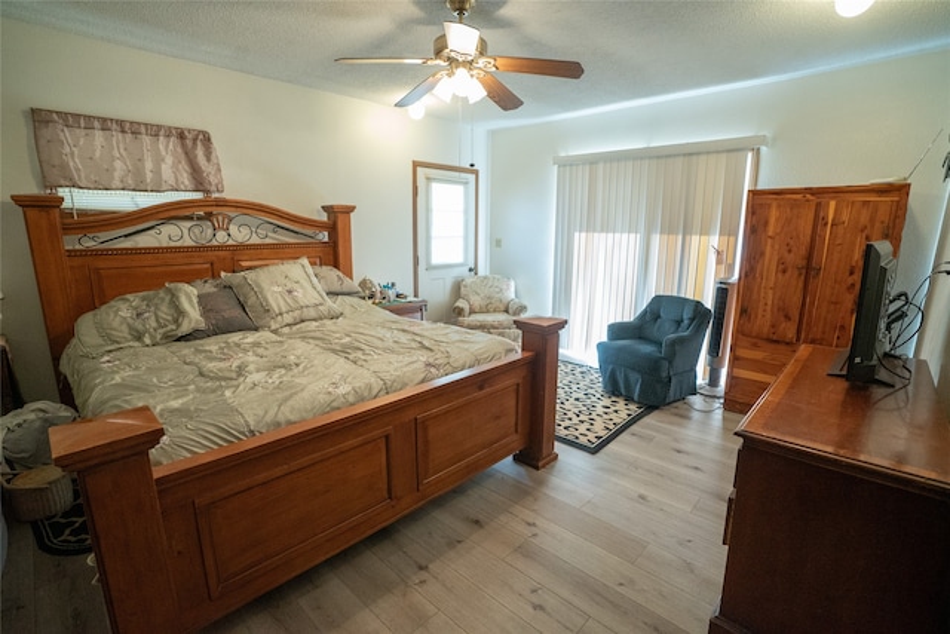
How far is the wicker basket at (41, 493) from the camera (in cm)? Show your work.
Opposite edges: (4, 501), (73, 484)
Actual size ≈ 34.2 cm
Apparent size = √((73 - 4)² + (501 - 484)²) = 71 px
Focal length ≈ 440 px
Distance from the camera = focal length × actual size / apparent size = 440 × 34.2 / 71 = 211.9 cm
